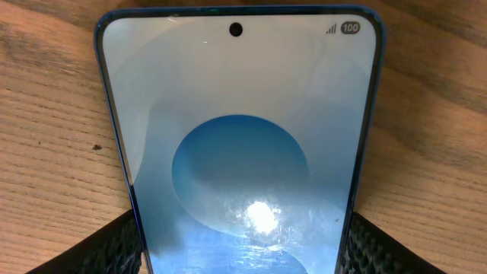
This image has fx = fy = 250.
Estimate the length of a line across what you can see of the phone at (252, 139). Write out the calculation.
Physical span ≈ 7.4 cm
Opposite edges: (116, 141), (365, 139)
Span in the image = √((365 − 116)² + (141 − 139)²) = 249 px
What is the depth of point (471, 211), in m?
0.096
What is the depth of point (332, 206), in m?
0.081
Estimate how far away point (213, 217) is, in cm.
8.4
